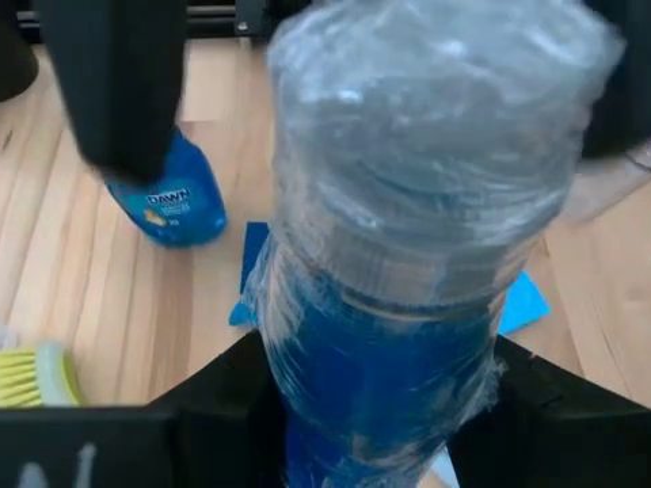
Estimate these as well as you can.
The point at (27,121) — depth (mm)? ~429 mm
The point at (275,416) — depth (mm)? ~73 mm
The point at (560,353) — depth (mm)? ~333 mm
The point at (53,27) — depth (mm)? ~42 mm
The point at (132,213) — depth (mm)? ~326 mm
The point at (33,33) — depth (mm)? ~463 mm
